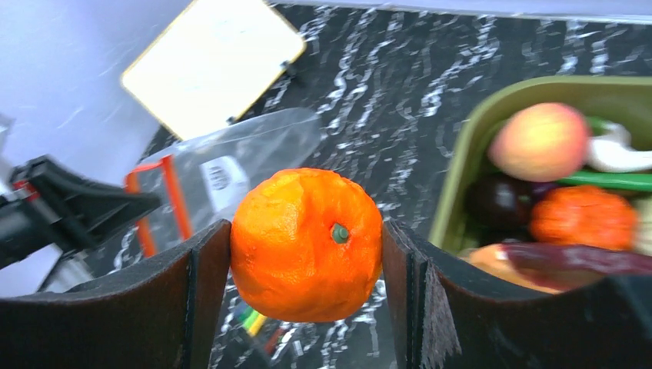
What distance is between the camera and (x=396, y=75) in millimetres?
561

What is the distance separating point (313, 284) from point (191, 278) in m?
0.045

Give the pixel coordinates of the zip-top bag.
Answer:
[238,165]

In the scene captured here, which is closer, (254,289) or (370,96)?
(254,289)

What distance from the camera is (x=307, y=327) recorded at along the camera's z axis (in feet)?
1.512

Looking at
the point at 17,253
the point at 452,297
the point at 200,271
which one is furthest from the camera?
the point at 17,253

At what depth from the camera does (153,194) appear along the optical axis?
39.1 centimetres

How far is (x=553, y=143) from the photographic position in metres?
0.277

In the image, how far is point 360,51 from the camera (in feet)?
2.001

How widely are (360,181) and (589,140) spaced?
29.0 centimetres

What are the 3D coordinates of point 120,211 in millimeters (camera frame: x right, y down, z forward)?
(-228, 26, 367)

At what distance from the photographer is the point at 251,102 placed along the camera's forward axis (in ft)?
2.068

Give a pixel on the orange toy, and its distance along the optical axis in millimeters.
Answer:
[300,254], 124 millimeters

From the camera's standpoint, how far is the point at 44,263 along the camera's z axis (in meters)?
0.688

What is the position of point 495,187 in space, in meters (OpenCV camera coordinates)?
(0.165, -0.001, 0.323)

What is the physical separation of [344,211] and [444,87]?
1.479 feet

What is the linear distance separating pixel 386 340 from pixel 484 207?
0.213 metres

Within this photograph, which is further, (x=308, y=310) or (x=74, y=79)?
(x=74, y=79)

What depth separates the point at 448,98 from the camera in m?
0.509
